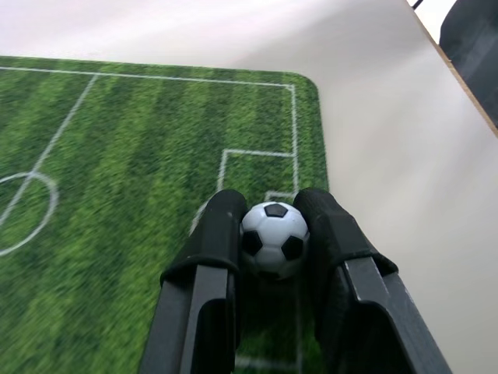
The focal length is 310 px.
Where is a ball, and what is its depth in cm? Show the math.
Pixel: (274, 227)
Edges: (275, 202), (275, 280)
Span in the image = 280 − 202 = 78 px
Actual span ≈ 2.1 cm
Distance = focal length × actual span ÷ span in the image = 310 × 2.1 ÷ 78 = 8.3 cm
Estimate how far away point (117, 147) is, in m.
0.13
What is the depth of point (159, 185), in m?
0.12
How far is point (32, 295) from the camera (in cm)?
8.9
